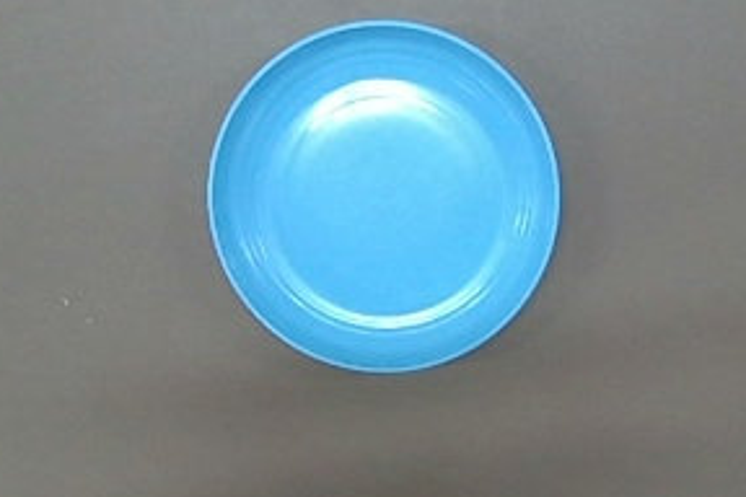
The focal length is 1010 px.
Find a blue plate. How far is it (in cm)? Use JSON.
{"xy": [382, 190], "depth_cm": 58.1}
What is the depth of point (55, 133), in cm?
58.4
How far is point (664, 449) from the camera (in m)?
0.62
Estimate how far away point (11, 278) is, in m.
0.60
